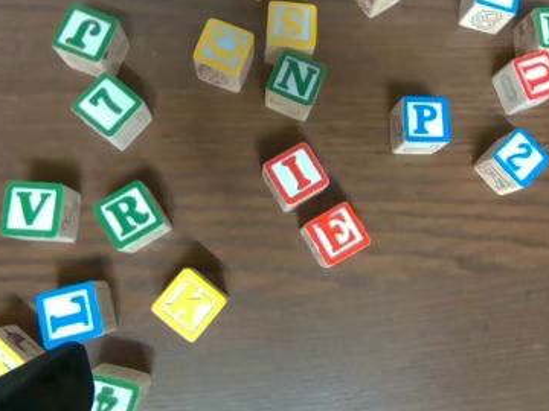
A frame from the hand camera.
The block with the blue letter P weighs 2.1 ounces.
Question: Estimate the distance that separates pixel (415,242) and the blue block at pixel (73,311). Measure in cm. Roughly is fine. Return JSON.
Answer: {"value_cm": 21}

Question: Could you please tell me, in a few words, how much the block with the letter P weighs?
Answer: 2.1 ounces

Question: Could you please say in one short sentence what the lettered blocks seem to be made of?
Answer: The blocks seem to be made of wood.

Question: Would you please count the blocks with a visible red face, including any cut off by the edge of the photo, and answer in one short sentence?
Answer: There are three blocks with a visible red face.

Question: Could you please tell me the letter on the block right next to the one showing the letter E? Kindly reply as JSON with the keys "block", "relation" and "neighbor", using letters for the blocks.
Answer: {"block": "I", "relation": "next to", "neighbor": "E"}

